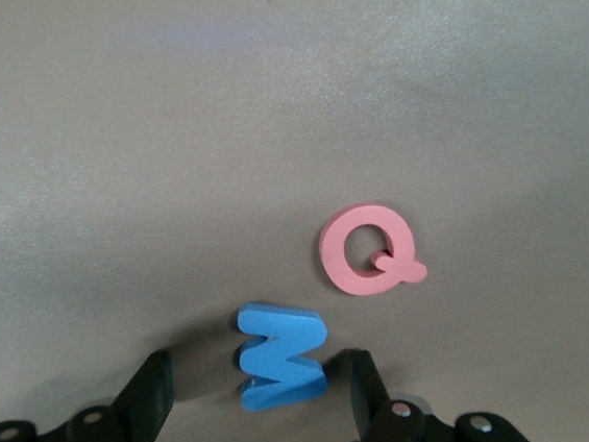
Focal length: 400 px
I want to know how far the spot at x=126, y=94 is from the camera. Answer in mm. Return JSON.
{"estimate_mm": 135}
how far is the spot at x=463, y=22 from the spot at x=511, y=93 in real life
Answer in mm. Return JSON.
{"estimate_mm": 30}
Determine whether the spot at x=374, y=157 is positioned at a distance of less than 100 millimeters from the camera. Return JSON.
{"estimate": false}
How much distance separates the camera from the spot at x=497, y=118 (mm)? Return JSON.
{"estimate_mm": 145}
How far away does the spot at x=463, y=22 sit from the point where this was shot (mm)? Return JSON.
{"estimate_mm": 140}
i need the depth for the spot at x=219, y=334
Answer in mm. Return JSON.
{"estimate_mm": 149}
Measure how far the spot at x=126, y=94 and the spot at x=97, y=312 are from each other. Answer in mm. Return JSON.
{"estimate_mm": 78}
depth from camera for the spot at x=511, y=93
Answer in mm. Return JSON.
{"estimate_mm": 144}
